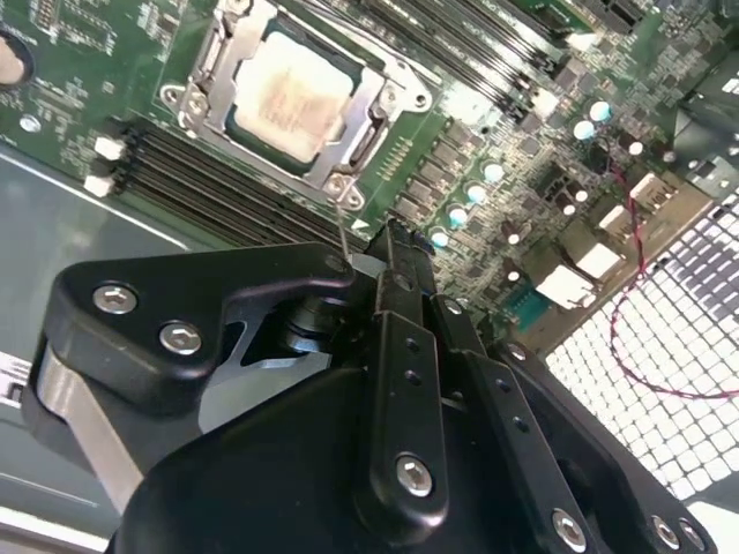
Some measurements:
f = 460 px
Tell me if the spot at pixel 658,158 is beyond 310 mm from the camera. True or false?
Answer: False
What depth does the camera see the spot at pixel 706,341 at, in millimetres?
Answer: 161 mm
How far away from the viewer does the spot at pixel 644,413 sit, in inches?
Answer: 6.6 in
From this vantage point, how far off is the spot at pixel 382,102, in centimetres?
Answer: 19.3 cm
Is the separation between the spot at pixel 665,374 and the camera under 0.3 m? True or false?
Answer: True
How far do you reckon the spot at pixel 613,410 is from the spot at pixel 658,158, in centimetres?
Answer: 11.2 cm
